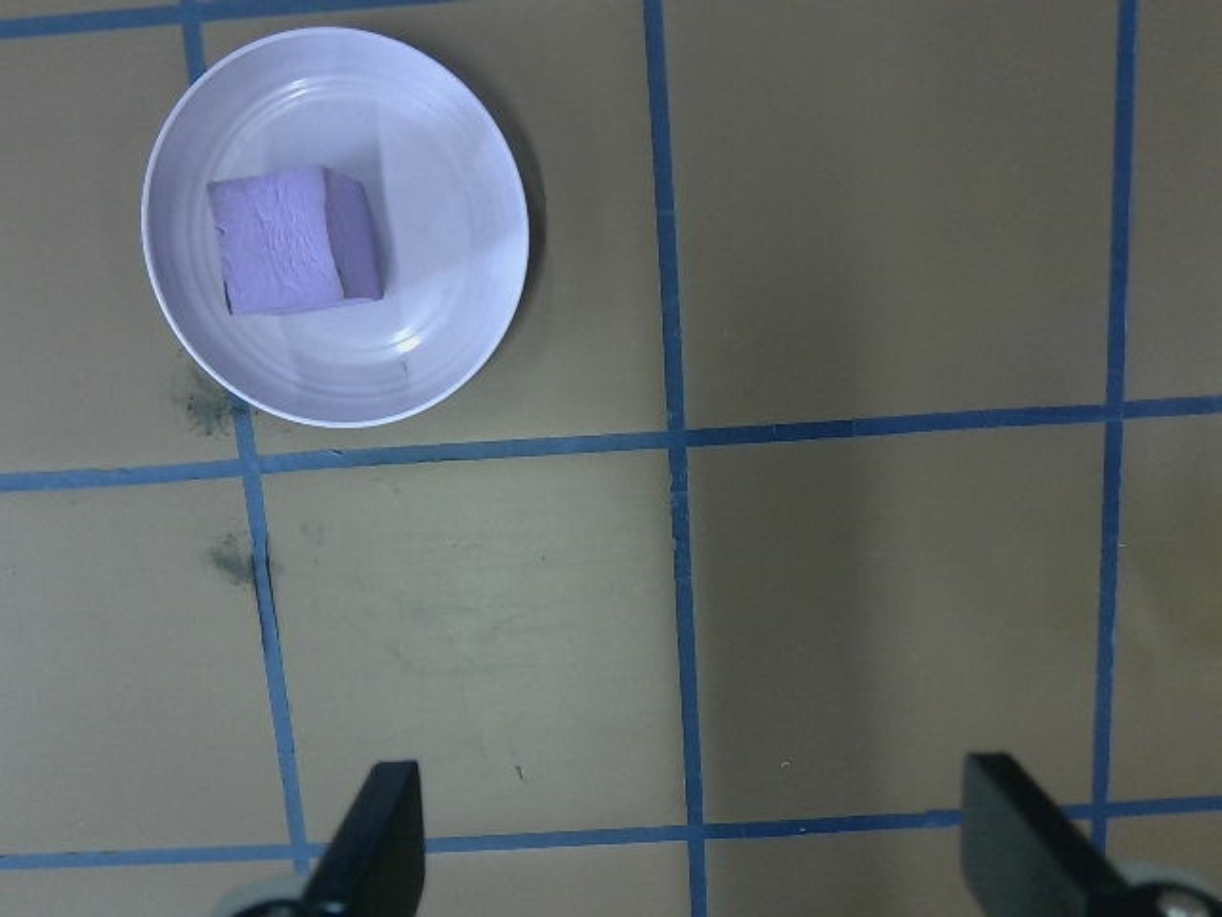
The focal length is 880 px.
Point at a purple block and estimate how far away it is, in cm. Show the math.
Pixel: (294, 230)
Opposite edges: (222, 253), (371, 228)
Span in pixels = sqrt((371 - 222)**2 + (253 - 228)**2) = 151 px
Physical span ~ 7.5 cm
Depth = focal length * physical span / span in pixels = 880 * 7.5 / 151 = 43.7 cm
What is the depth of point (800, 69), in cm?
46.0
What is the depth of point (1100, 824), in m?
0.527
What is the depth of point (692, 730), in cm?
52.0
